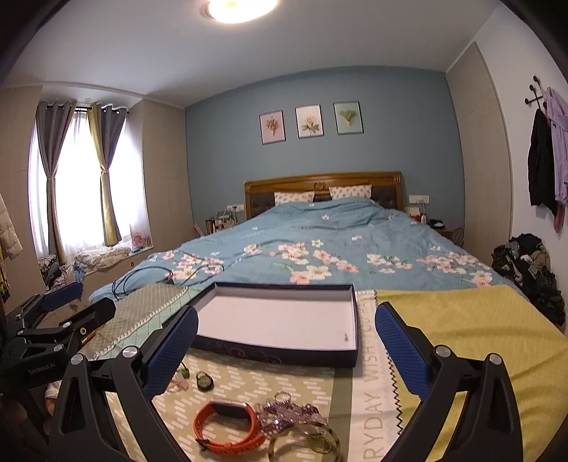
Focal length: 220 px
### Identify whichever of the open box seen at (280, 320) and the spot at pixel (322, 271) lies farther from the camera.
The spot at pixel (322, 271).

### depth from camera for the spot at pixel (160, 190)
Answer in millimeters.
~2362 millimeters.

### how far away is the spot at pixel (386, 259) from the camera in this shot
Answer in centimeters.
~86.0 centimeters.

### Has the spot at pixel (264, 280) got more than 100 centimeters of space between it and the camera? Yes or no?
No.

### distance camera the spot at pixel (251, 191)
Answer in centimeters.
~253.4 centimeters.

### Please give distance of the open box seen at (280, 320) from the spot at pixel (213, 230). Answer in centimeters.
~241.1 centimeters.

